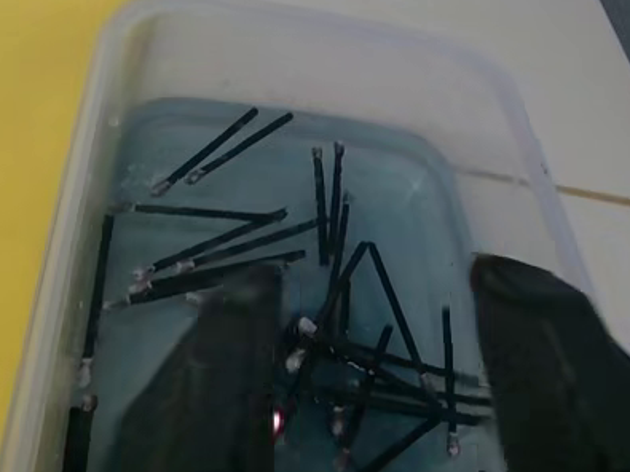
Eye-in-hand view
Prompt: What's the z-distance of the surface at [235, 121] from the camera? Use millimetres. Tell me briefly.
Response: 233 mm.

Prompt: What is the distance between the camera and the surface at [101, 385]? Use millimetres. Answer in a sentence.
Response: It's 174 mm away.

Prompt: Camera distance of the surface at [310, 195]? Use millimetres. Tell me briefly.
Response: Roughly 230 mm from the viewpoint.

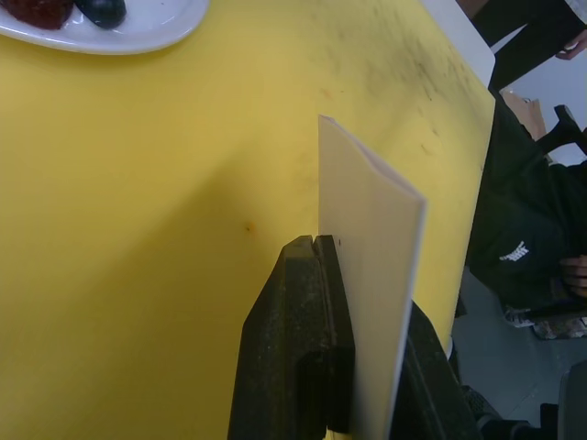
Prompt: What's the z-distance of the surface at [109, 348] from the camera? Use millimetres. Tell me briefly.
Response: 85 mm.

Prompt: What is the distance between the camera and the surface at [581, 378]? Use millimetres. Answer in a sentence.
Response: It's 228 mm away.

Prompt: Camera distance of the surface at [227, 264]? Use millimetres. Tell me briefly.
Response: Roughly 111 mm from the viewpoint.

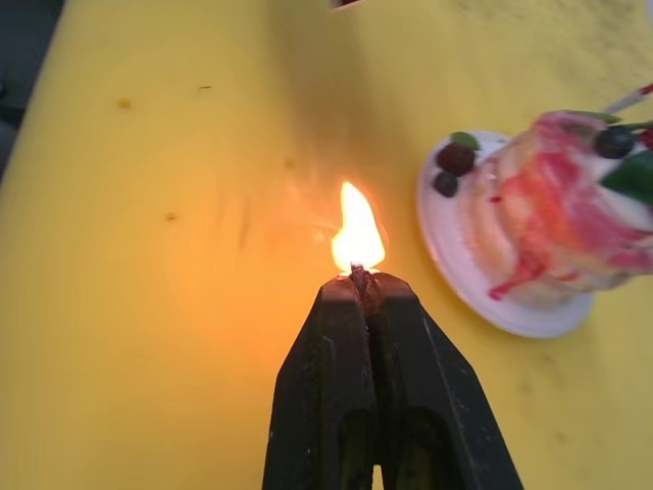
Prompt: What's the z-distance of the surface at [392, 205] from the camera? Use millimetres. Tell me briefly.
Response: 215 mm.

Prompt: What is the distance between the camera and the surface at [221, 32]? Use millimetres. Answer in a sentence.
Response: It's 215 mm away.

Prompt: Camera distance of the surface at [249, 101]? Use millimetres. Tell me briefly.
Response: Roughly 204 mm from the viewpoint.

